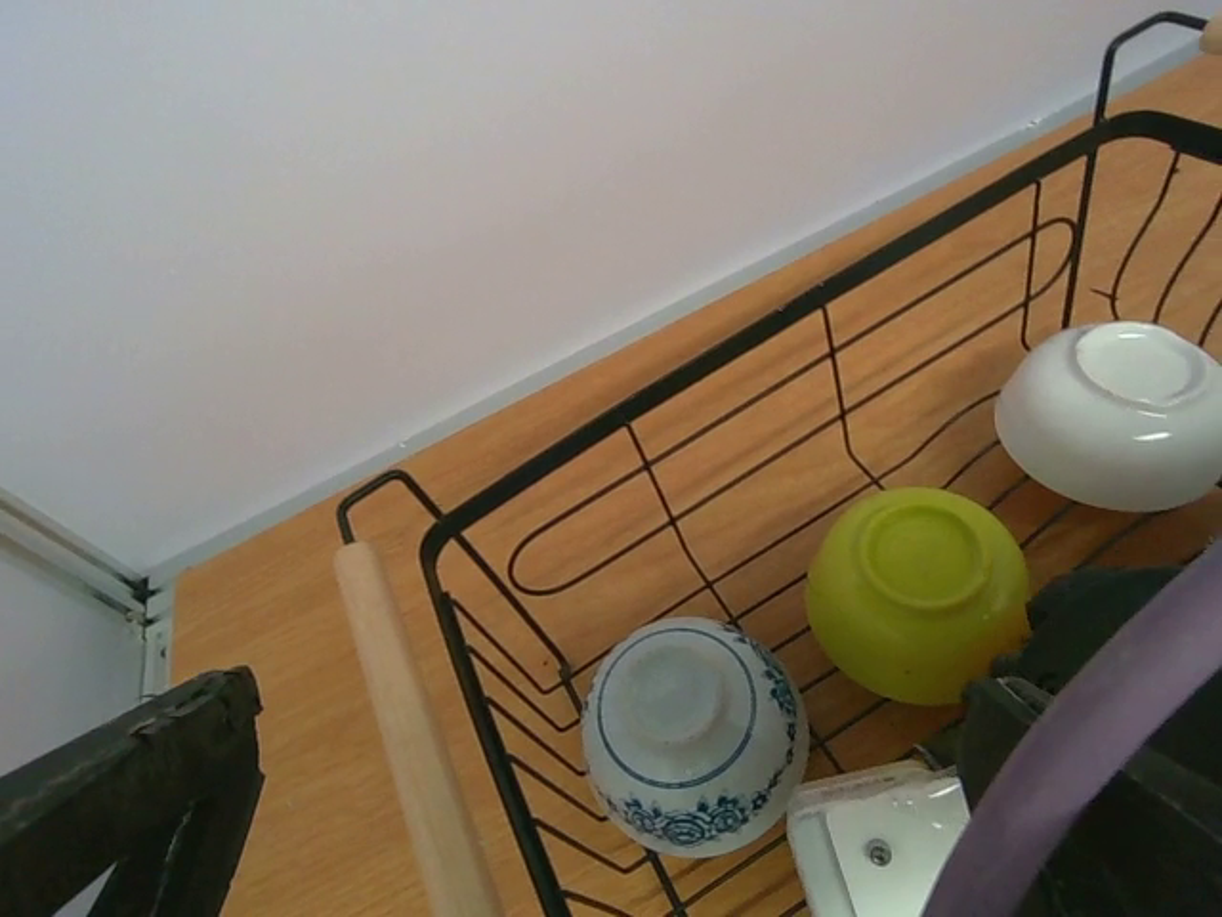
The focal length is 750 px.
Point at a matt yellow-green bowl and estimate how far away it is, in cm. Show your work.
Position in the image: (919, 574)
Opposite edges: (842, 668), (993, 516)
Size in pixels = √((993 - 842)² + (668 - 516)²) = 214 px
Real size ≈ 10.4 cm
Distance = focal length × real size / size in pixels = 750 × 10.4 / 214 = 36.4 cm
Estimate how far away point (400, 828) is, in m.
0.424
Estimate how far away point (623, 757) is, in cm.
34.4
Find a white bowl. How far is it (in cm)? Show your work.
Position in the image: (694, 725)
Opposite edges: (661, 852), (728, 627)
Size in pixels = √((728 - 661)² + (852 - 627)²) = 235 px
Real size ≈ 10.8 cm
Distance = focal length × real size / size in pixels = 750 × 10.8 / 235 = 34.5 cm
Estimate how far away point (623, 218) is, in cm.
56.9
